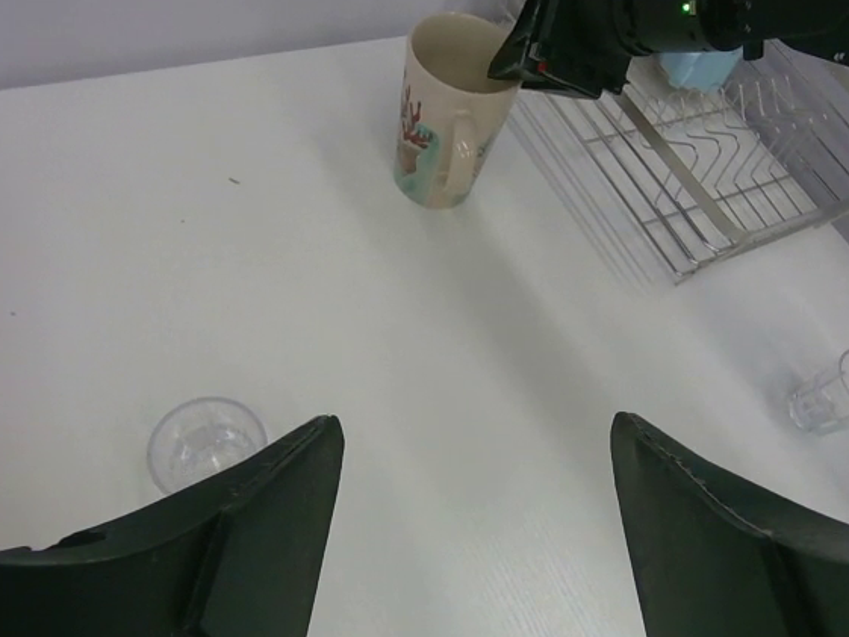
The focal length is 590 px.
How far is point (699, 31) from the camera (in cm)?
30.5
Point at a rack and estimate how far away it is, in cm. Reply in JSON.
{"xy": [737, 170], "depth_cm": 68.2}
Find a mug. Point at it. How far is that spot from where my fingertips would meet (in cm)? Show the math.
Where the fingertips would meet: at (474, 429), depth: about 14.9 cm
Mug: at (454, 109), depth: about 43.5 cm
Ahead = object depth - fingertip depth = 43.5 - 14.9 = 28.6 cm
Right of the fingertips: about -1.3 cm
Down from the fingertips: about -19.9 cm
Straight-line distance = sqrt(ahead^2 + right^2 + down^2) = sqrt(28.6^2 + (-1.3)^2 + (-19.9)^2) = 34.9 cm
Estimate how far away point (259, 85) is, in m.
0.559
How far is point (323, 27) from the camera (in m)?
0.598
